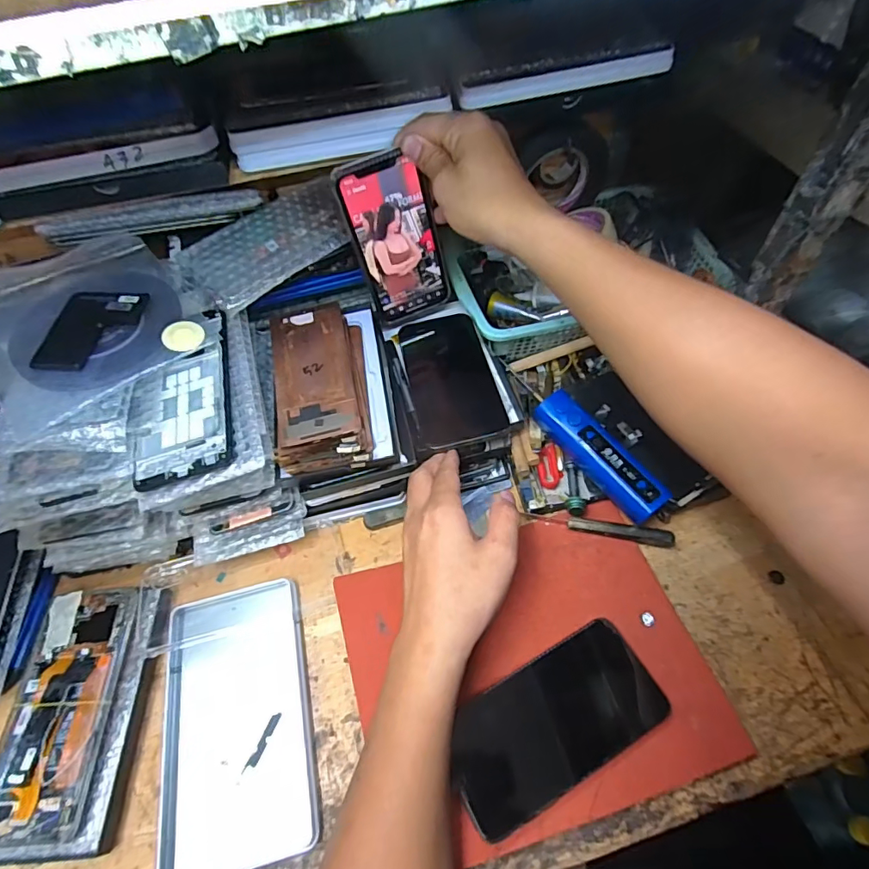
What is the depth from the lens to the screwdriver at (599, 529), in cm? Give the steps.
Edge pixels: (525, 513), (675, 541)
Actual size across the line of sight: about 13.1 cm
Size in pixels = sqrt((675 - 525)^2 + (541 - 513)^2) = 153 px
Focal length: about 490 px
Depth = focal length * actual size / size in pixels = 490 * 13.1 / 153 = 42.0 cm
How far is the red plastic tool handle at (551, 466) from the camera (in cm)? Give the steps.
Edge pixels: (547, 442), (552, 490)
Actual size across the line of sight: about 4.5 cm
Size in pixels = sqrt((552 - 547)^2 + (490 - 442)^2) = 48 px
Depth = focal length * actual size / size in pixels = 490 * 4.5 / 48 = 45.9 cm
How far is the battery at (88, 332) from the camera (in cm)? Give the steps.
Edge pixels: (35, 370), (135, 293)
Actual size across the line of sight: about 9.7 cm
Size in pixels = sqrt((135 - 35)^2 + (370 - 293)^2) = 126 px
Depth = focal length * actual size / size in pixels = 490 * 9.7 / 126 = 37.7 cm
